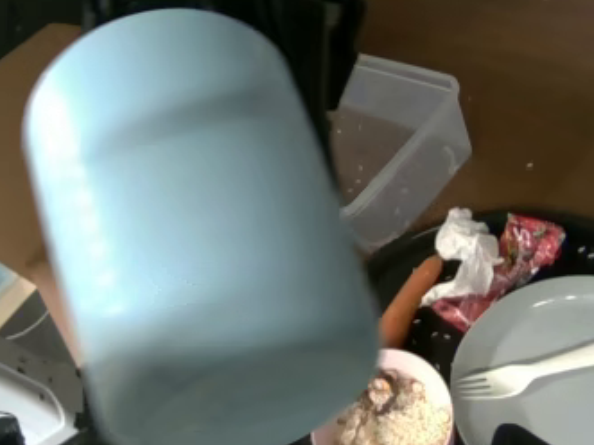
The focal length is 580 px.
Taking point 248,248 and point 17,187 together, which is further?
point 17,187

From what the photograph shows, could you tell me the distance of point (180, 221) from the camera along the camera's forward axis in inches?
4.10

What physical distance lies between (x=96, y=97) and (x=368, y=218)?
0.471 m

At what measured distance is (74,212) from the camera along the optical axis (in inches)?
4.35

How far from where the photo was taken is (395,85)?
66.5 centimetres

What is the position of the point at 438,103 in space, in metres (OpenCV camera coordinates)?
(0.147, -0.125, 0.629)

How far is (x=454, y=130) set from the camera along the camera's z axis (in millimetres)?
610

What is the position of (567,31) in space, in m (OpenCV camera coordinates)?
(0.309, -0.219, 0.700)

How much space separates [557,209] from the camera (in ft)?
1.867

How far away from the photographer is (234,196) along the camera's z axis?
0.110 m

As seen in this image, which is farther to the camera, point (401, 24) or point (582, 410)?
point (401, 24)

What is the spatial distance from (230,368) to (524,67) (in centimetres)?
68.7

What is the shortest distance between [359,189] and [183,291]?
0.619m

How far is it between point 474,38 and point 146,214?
0.748 metres

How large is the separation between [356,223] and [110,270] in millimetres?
473

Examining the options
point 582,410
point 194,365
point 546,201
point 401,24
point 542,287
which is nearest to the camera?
point 194,365

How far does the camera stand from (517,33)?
0.736m

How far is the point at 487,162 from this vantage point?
2.106ft

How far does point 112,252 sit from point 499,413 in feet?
1.467

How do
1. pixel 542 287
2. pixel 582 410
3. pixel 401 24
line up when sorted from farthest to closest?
1. pixel 401 24
2. pixel 542 287
3. pixel 582 410

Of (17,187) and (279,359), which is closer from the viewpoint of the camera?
(279,359)

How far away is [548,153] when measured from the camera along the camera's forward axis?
0.613m

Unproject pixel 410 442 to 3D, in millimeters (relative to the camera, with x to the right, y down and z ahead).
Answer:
(90, 178, 474)
